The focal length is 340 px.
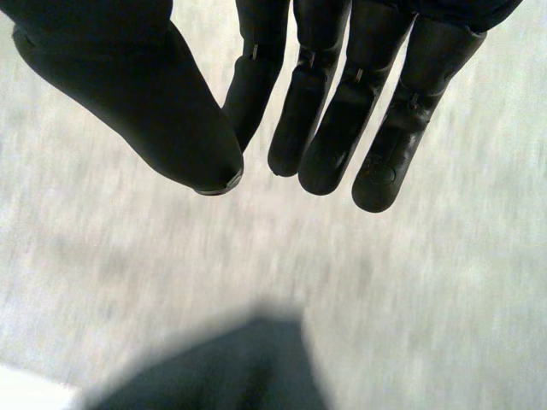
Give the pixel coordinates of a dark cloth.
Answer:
[249, 368]

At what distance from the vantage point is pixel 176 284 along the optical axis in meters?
0.433

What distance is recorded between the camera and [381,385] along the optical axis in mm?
455

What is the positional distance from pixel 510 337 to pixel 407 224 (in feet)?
0.737

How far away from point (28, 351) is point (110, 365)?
97mm

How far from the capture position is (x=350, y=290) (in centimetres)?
45.9

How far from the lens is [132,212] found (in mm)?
433

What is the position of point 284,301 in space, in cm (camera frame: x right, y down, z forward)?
(1.8, 13.2, 44.8)

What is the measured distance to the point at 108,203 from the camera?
43.0 cm

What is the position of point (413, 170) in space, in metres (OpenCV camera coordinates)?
(0.203, -0.045, 0.478)

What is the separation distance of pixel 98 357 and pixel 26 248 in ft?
0.535

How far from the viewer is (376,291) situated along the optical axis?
0.463 meters

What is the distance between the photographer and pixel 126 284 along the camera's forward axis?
0.426 meters

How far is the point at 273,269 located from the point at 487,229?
1.047 ft

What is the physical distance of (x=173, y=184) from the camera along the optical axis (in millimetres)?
441
